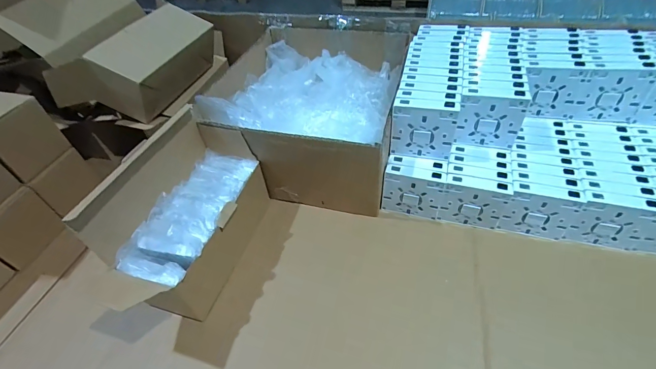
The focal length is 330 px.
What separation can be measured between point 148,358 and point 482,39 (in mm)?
676

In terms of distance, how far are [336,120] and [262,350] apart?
36.8 centimetres

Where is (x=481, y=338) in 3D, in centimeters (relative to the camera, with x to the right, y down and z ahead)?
(18.6, 18.7, 40.3)

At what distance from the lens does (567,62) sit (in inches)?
19.16

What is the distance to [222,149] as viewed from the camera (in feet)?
1.70

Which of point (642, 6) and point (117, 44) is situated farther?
point (642, 6)

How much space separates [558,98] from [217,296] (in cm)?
58.7

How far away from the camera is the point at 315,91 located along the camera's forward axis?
26.16 inches

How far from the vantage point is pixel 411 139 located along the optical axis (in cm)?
48.2

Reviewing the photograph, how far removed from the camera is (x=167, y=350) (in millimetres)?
417

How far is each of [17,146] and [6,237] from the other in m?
0.14

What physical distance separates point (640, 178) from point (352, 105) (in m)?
0.42

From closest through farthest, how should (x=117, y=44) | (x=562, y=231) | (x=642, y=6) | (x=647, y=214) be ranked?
(x=647, y=214)
(x=562, y=231)
(x=117, y=44)
(x=642, y=6)

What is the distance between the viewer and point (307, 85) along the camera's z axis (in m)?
0.70

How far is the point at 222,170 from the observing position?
49.5 centimetres

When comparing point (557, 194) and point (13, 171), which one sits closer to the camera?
point (557, 194)

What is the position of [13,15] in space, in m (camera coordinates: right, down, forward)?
(-0.497, -0.267, 0.525)

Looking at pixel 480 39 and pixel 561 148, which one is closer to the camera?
pixel 561 148

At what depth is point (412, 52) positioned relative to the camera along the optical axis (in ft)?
1.78

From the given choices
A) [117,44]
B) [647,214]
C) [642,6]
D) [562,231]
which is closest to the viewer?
[647,214]

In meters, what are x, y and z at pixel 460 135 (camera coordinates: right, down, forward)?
(0.201, -0.074, 0.506)

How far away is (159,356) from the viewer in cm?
41.2

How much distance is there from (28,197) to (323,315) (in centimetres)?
48.2
